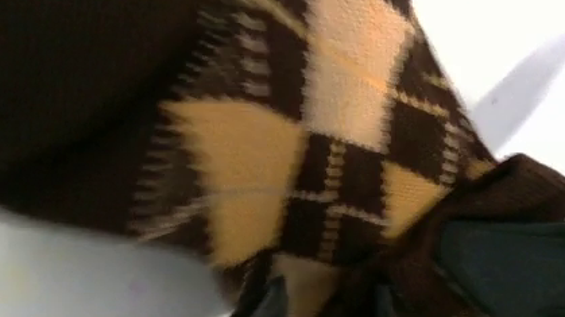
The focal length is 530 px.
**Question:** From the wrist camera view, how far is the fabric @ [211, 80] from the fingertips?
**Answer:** about 7.6 centimeters

